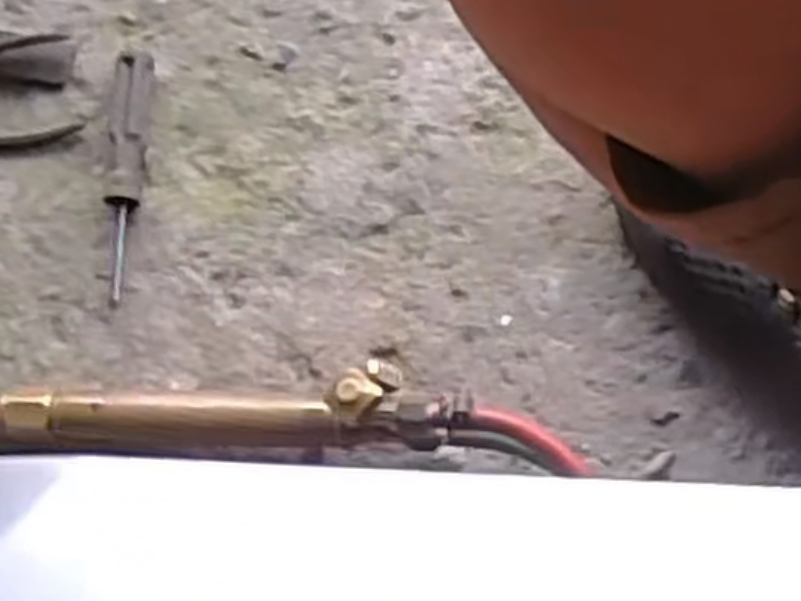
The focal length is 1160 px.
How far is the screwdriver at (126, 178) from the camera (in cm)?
65.1
